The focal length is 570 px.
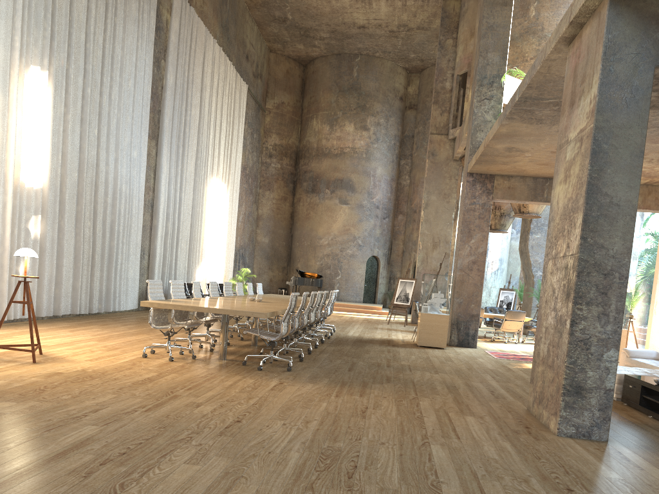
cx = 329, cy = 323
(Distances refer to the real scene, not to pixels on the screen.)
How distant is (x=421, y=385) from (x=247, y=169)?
63.2ft

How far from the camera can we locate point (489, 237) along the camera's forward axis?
25794 millimetres

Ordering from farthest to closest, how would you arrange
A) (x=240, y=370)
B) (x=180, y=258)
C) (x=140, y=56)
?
(x=180, y=258), (x=140, y=56), (x=240, y=370)

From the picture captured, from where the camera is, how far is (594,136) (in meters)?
4.88

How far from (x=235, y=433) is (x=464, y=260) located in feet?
30.7

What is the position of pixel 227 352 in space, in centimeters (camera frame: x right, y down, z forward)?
(-154, 44, 855)

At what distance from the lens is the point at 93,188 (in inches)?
467

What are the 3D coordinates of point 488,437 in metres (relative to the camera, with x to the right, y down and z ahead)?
(1.35, 0.97, 4.81)

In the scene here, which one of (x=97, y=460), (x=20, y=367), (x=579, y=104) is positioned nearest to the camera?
(x=97, y=460)

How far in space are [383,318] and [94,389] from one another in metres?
17.0

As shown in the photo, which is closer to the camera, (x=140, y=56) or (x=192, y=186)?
(x=140, y=56)

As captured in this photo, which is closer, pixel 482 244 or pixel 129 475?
pixel 129 475

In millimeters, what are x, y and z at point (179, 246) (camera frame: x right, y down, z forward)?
(-4508, -2333, 17041)

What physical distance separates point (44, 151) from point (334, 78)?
60.5 ft

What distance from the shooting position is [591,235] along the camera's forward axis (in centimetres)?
494

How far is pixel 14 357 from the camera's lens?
21.7ft

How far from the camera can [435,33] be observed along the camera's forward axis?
74.9 feet

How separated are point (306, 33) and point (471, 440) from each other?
2343 centimetres

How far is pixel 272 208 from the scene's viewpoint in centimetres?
2707

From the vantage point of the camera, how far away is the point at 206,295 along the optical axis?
53.5ft

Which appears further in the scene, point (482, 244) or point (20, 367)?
point (482, 244)

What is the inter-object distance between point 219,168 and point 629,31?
16602 millimetres

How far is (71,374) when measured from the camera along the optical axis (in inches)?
234
